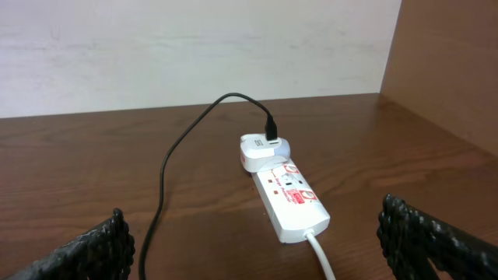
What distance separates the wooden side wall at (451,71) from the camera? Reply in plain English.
Along the camera's viewing axis, the wooden side wall at (451,71) is 510 millimeters out.

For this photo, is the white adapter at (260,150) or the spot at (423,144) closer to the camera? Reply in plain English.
Measured from the camera, the closer of the white adapter at (260,150) and the spot at (423,144) is the white adapter at (260,150).

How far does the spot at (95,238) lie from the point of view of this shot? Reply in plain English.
The spot at (95,238) lies at roughly 77 millimeters from the camera.

